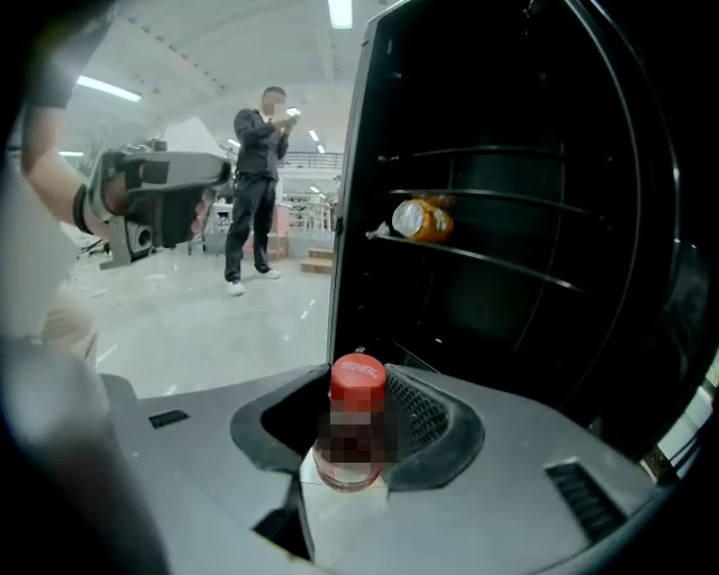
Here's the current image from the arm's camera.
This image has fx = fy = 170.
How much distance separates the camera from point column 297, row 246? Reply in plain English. 2.38 metres.
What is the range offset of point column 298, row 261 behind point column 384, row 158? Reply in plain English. by 2.01 metres
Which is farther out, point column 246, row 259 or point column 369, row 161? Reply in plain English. Point column 246, row 259 is farther.
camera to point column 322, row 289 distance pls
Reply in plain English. Approximately 1.38 metres.
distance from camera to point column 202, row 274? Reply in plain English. Point column 202, row 274 sits about 1.33 metres away.
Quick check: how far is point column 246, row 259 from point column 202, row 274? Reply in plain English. 0.73 metres or so.
